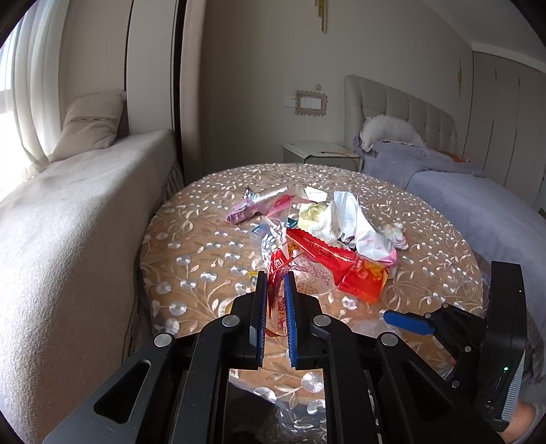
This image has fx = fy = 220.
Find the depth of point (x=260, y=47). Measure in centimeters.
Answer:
About 116.2 cm.
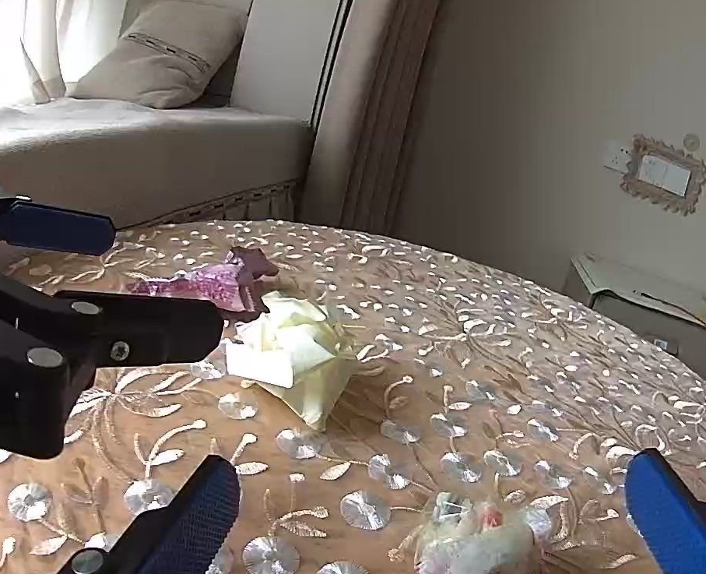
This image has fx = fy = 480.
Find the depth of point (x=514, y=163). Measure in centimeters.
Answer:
About 137.3 cm.
